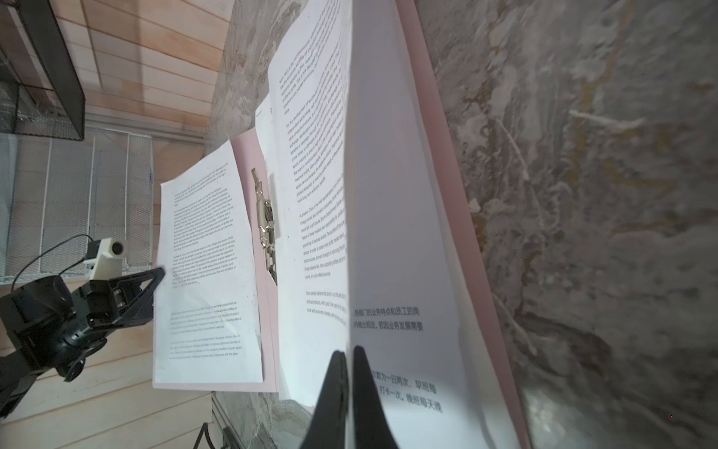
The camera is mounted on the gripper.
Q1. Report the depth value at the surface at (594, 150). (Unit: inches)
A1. Roughly 3.0 in

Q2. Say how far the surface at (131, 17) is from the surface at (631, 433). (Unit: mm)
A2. Roughly 763 mm

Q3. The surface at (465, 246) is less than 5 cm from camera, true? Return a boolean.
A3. False

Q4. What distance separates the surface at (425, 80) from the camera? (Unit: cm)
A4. Roughly 12.3 cm

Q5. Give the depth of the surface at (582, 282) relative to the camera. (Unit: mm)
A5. Roughly 78 mm

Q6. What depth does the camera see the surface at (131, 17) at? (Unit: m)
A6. Roughly 0.481 m

